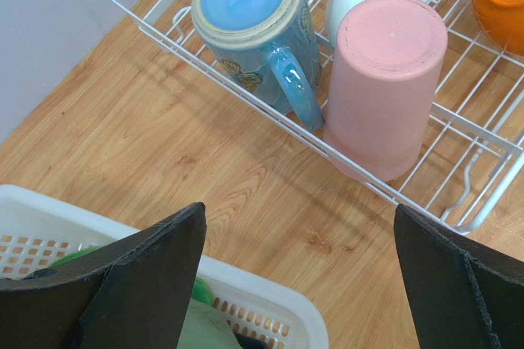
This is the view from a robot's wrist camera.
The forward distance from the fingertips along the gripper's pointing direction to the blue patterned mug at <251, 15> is 150 mm.
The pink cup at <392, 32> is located 116 mm from the end effector's fingertips.
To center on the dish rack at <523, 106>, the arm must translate right.
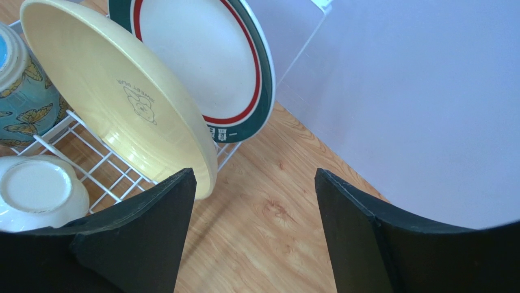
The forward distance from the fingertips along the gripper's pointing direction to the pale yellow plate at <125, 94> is 108 mm.
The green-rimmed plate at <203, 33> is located 176 mm from the end effector's fingertips.
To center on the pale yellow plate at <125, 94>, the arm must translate left.
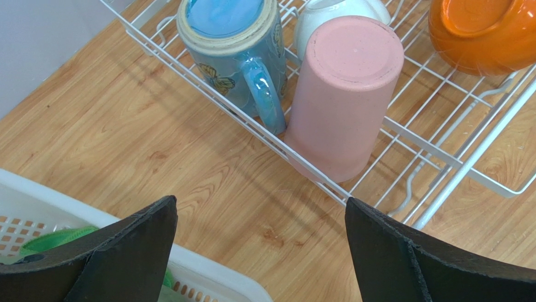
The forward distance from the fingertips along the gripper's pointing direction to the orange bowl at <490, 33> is 161 mm.
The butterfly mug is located 150 mm from the end effector's fingertips.
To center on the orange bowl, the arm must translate right.
